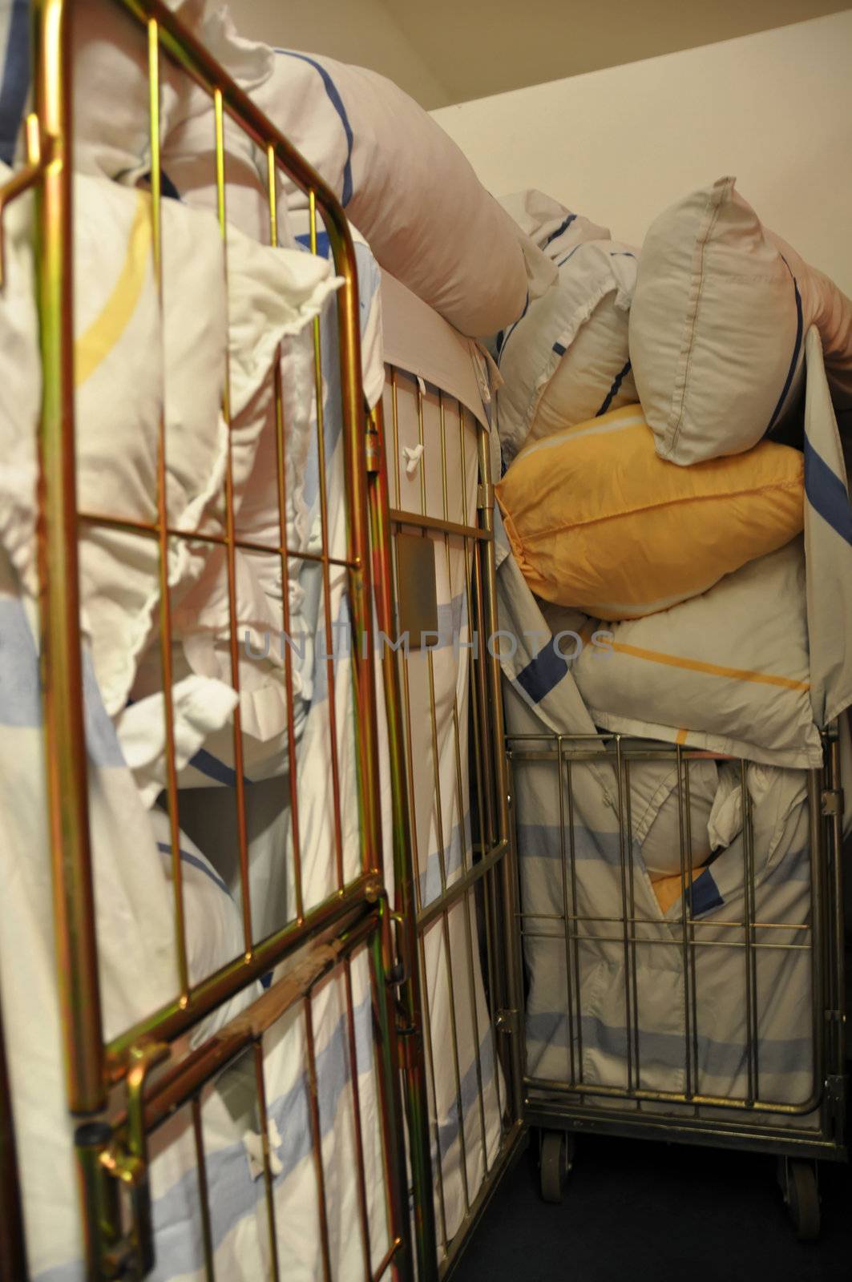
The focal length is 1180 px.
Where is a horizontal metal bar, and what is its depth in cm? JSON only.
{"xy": [685, 1131], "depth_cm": 253.7}
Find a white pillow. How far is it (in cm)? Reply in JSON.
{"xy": [401, 189], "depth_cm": 191.4}
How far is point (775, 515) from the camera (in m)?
2.385
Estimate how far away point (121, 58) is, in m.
1.400
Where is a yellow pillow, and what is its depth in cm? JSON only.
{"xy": [640, 516], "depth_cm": 241.3}
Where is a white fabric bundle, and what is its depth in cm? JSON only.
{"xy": [715, 668], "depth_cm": 246.7}
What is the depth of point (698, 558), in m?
2.420
